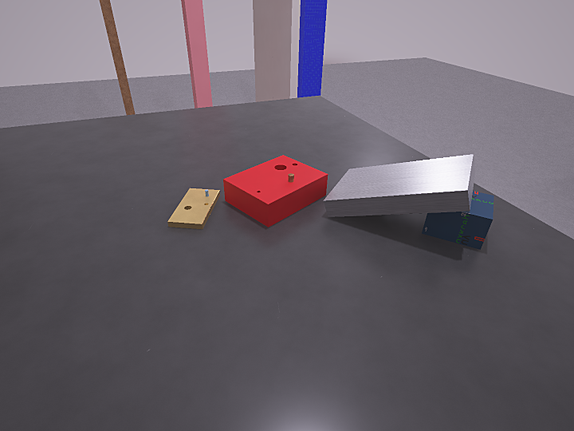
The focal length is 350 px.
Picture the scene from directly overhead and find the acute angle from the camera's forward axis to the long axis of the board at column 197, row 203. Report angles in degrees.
5
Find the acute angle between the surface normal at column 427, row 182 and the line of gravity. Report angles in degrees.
20
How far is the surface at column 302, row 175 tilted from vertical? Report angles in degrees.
90
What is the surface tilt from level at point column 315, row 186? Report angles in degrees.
89
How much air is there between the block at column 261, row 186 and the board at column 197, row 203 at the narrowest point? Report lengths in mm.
14
